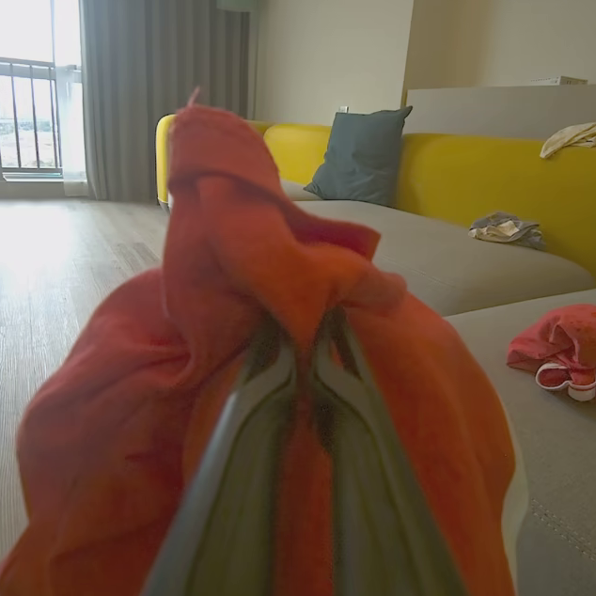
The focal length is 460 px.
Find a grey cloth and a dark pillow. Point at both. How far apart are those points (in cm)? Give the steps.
Grey cloth: pixel (164, 44), depth ≈ 333.9 cm
Dark pillow: pixel (360, 168), depth ≈ 191.1 cm
Offset in the image plane ≈ 175.9 cm
Depth offset = 333.9 − 191.1 = 142.8 cm
Total distance = √(offset in the image plane² + depth offset²) = √(175.9² + 142.8²) = 226.6 cm
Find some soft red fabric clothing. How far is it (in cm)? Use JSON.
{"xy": [586, 333], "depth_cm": 48.1}
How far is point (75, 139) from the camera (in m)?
3.138
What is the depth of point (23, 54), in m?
2.933
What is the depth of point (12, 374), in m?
1.109
